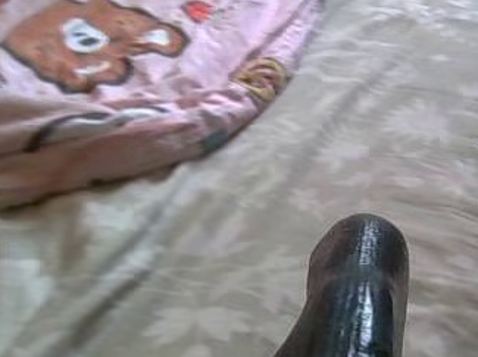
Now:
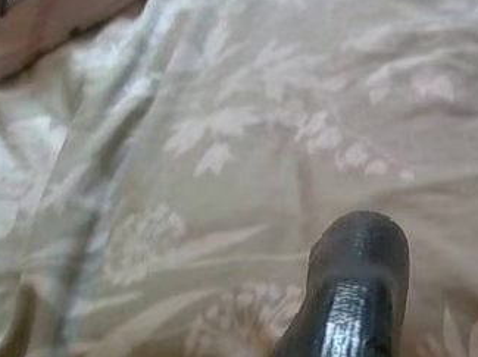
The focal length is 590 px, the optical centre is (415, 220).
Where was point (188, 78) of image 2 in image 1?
[191, 263]
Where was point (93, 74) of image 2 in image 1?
[100, 233]
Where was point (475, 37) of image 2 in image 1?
[475, 302]
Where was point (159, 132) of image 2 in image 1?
[145, 314]
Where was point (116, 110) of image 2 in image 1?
[110, 279]
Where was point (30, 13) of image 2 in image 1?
[60, 157]
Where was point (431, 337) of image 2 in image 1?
out of view
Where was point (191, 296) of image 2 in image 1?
out of view
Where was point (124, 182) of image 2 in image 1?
out of view
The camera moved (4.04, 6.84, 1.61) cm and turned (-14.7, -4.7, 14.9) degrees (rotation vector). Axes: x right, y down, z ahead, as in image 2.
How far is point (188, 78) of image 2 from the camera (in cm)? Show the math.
In image 1: (191, 263)
Lens distortion: small
Corrected for the turn = (191, 263) rotated by (14.7, 4.7, -14.9) degrees = (243, 162)
Disparity in y = 162 − 78 = 84 px
Pixels from centre = 162 − 220 = -58 px
Depth = (focal length × move down − pixels from centre × move ahead) ÷ disparity = (590 × 6.84 − (-58) × 1.61) ÷ 84 = (4035.6 − (-93.38)) ÷ 84 = 4128.98 ÷ 84 = 49.2 cm
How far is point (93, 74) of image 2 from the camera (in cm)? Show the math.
In image 1: (100, 233)
Lens distortion: small
Corrected for the turn = (100, 233) rotated by (14.7, 4.7, -14.9) degrees = (151, 157)
Disparity in y = 157 − 74 = 83 px
Pixels from centre = 157 − 220 = -63 px
Depth = (focal length × move down − pixels from centre × move ahead) ÷ disparity = (590 × 6.84 − (-63) × 1.61) ÷ 83 = (4035.6 − (-101.43)) ÷ 83 = 4137.03 ÷ 83 = 49.8 cm
